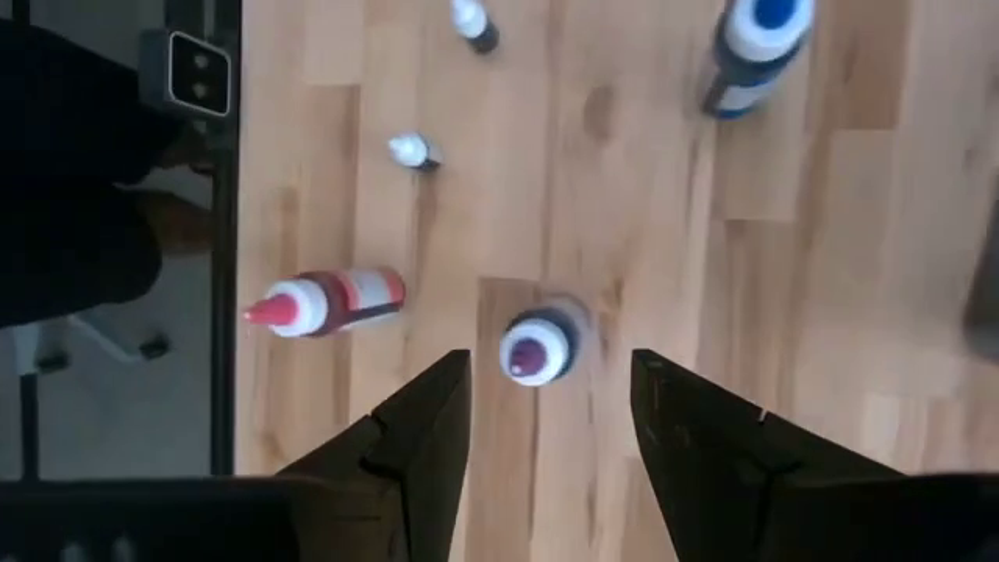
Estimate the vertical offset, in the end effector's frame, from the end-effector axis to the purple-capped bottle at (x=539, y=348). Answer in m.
0.042 down

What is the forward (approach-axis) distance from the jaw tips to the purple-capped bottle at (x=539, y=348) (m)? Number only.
0.088

